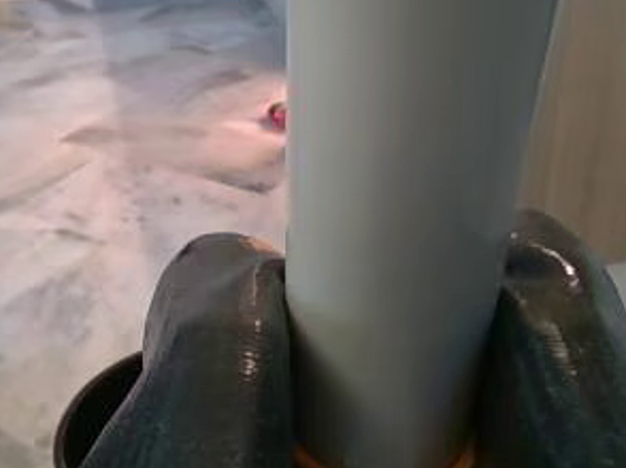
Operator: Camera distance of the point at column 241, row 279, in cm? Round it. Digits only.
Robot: 8
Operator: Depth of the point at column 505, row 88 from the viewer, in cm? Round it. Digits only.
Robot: 7
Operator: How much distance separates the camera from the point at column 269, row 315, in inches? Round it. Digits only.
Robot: 3
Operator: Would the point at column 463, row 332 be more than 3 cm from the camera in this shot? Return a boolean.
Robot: true
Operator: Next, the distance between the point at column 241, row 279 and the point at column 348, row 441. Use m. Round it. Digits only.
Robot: 0.02
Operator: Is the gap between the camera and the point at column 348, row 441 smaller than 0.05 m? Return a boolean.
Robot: false
